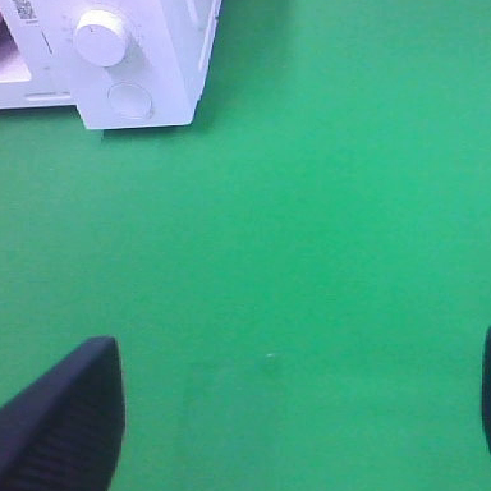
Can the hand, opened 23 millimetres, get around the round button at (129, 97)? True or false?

false

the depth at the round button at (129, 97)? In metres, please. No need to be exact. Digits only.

0.51

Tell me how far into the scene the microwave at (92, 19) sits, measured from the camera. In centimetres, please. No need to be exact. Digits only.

45

